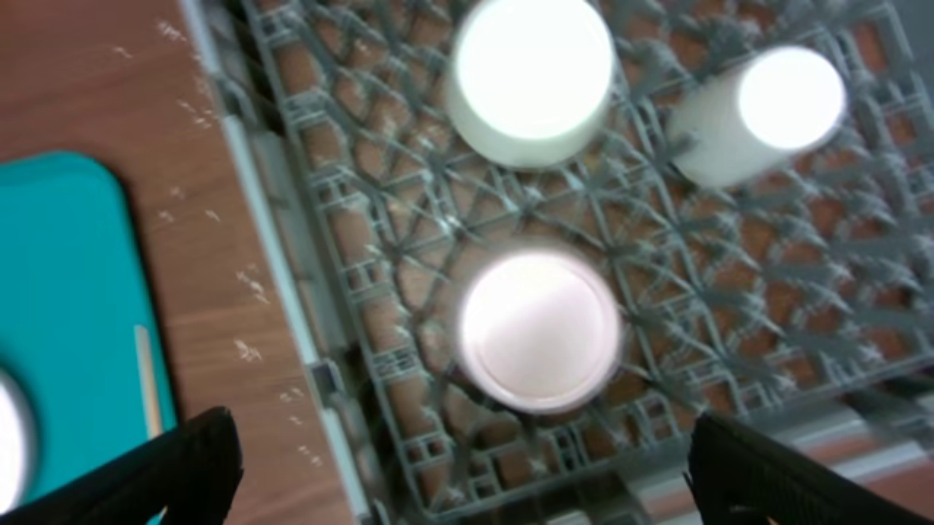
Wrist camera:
### Relative to the gripper's fingertips, which is closer, the small cup at (x=533, y=57) or the grey dish rack at (x=769, y=274)?
The small cup.

### is the robot's hand on the left or right of the white cup at (x=766, y=110) in this shot?
Left.

### From the grey dish rack at (x=769, y=274), is the white cup at (x=766, y=110) down or up in the frame?
Up.

### Would a 10 centimetres forward shift leave the gripper's fingertips short of the white cup at (x=766, y=110)?
Yep.

